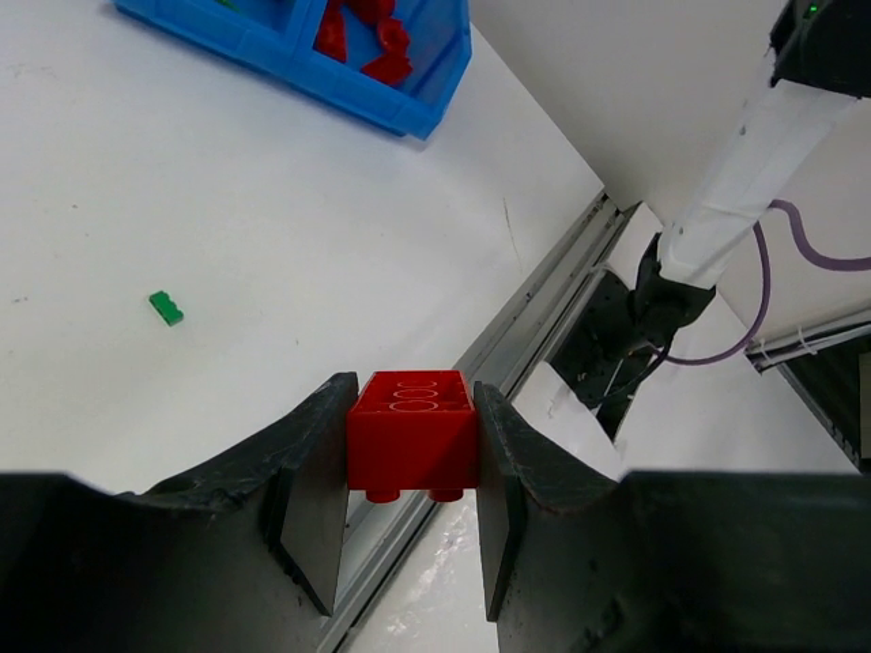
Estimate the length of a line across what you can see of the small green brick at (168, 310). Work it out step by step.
Actual size ≈ 2.5 cm
Endpoints: (155, 293), (177, 322)
Size in the image = sqrt((177 - 155)^2 + (322 - 293)^2) = 36 px
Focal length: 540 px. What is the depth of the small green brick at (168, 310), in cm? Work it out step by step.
Distance = focal length * actual size / size in the image = 540 * 2.5 / 36 = 37.5 cm
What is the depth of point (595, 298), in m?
0.632
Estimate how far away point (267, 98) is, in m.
0.495
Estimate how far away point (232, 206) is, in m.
0.433
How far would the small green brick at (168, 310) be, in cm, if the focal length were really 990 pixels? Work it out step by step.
Distance = focal length * actual size / size in the image = 990 * 2.5 / 36 = 68.8 cm
